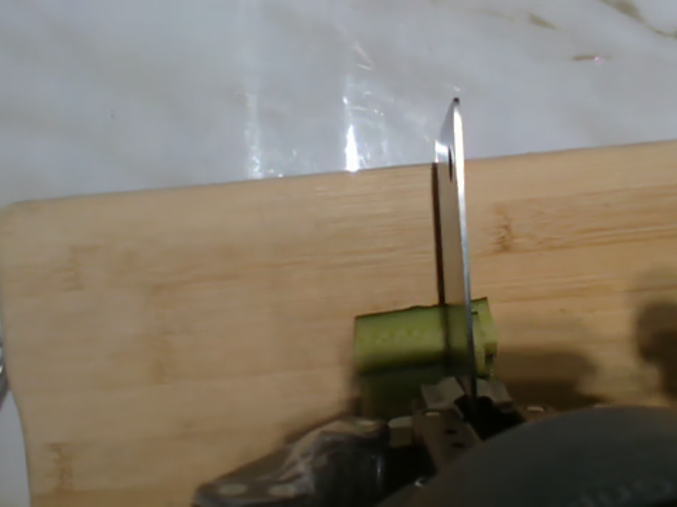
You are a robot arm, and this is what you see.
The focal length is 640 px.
Depth reading at the spot at pixel (305, 90)? Roughly is fine.
Answer: 11 inches
Depth reading at the spot at pixel (282, 230)? Roughly is fine.
Answer: 10 inches
Depth reading at the spot at pixel (659, 66)? Roughly is fine.
Answer: 11 inches
Depth reading at the spot at pixel (670, 224)? Roughly is fine.
Answer: 10 inches
